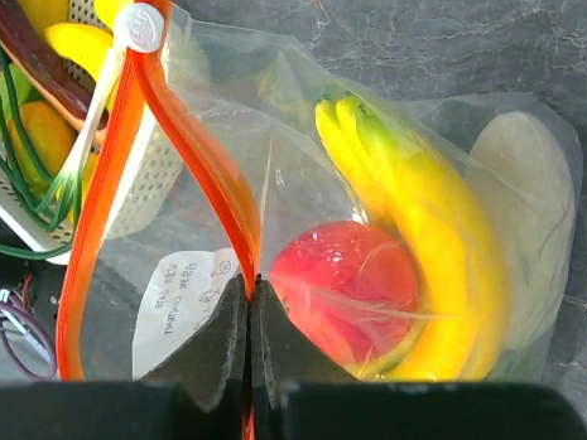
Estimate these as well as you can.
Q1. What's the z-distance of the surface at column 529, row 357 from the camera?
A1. Around 300 millimeters

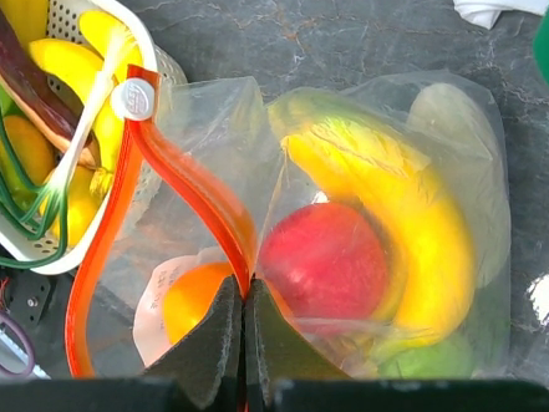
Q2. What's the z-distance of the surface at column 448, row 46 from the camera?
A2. Around 354 millimeters

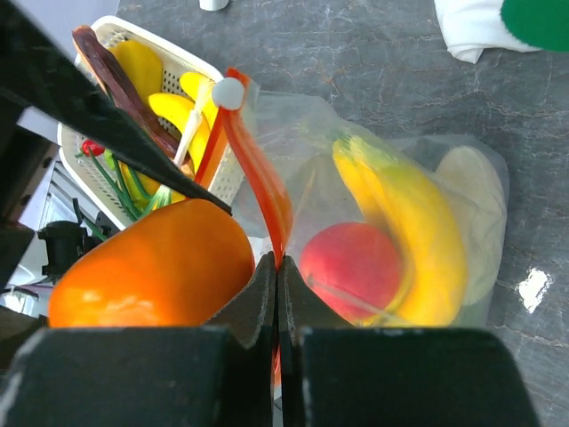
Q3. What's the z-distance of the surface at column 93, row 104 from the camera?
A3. Around 118 millimeters

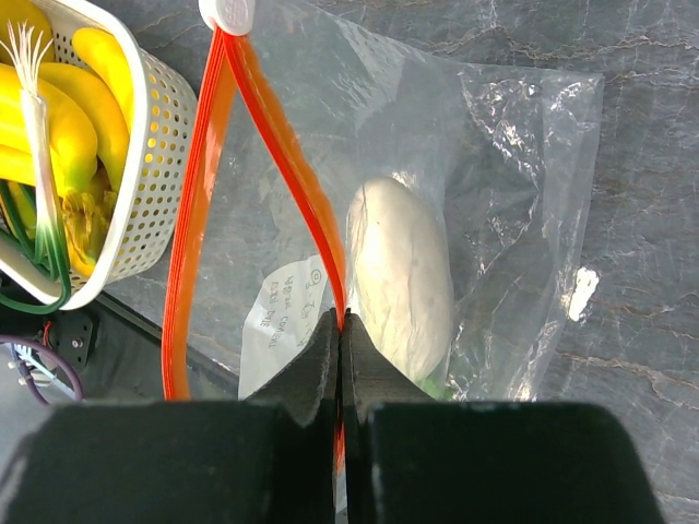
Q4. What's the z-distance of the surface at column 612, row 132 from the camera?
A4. Around 252 millimeters

